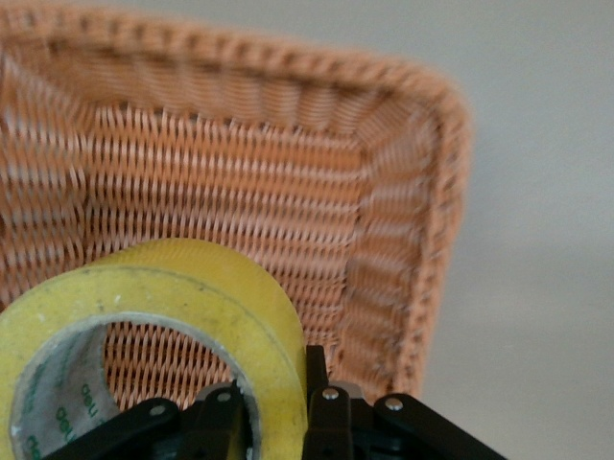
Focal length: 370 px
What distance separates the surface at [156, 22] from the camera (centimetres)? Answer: 16.3
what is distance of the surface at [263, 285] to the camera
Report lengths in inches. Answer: 5.3
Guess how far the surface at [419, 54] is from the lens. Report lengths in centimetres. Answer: 23.4
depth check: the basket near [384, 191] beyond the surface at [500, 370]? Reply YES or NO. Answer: NO
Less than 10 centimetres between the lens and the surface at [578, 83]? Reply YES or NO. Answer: NO
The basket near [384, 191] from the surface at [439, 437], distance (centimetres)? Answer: 14.3
